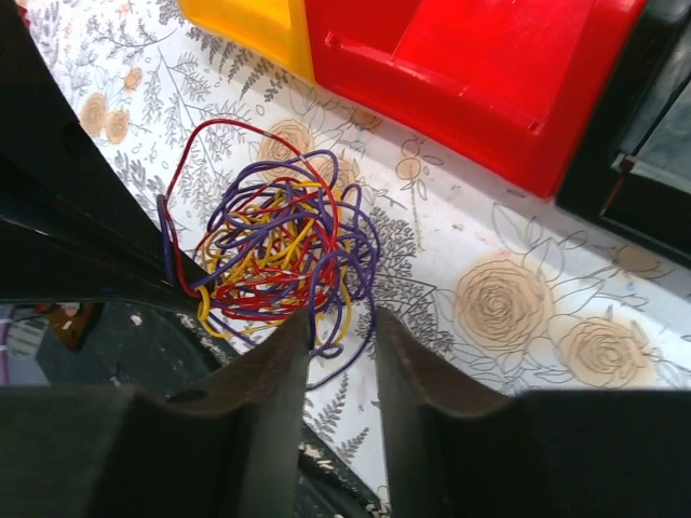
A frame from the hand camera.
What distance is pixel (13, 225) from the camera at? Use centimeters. Roughly 8.6 cm from the viewpoint.
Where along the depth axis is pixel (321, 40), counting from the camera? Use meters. Estimated at 0.181 m.
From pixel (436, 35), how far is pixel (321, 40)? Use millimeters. Roughly 60 mm.
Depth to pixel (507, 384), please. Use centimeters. It's 17.7 cm away.
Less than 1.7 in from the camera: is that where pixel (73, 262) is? no
